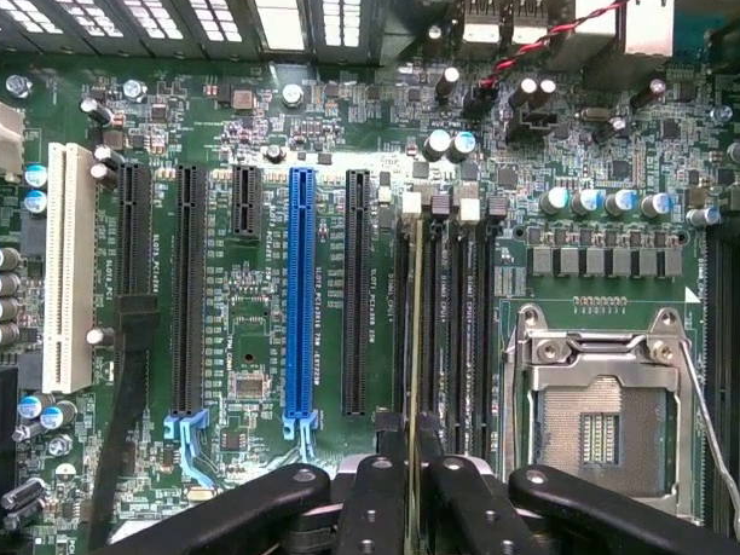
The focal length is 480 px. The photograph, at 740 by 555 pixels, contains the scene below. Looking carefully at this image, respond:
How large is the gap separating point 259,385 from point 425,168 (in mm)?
104

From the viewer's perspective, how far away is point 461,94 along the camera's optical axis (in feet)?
0.611

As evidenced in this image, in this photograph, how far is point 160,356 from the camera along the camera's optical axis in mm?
177

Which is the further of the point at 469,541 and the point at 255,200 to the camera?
the point at 255,200

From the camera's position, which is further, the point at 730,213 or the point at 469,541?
the point at 730,213

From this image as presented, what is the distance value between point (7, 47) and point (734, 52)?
0.902 ft

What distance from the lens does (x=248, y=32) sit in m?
0.163

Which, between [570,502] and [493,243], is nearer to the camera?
[570,502]

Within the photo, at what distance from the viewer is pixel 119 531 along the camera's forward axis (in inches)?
6.71

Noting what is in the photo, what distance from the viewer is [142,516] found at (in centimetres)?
17.6

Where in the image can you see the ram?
[415, 324]

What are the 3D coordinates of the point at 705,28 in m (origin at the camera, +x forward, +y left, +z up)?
(0.182, -0.130, 0.097)

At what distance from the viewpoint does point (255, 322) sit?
0.180 meters

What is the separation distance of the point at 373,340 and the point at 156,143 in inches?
4.35

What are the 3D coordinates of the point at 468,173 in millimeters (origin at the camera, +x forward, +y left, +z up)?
(185, -38, 40)

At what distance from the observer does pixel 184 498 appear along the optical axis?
0.177 metres

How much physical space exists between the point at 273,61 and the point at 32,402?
6.01 inches

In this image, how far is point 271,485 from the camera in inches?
3.76
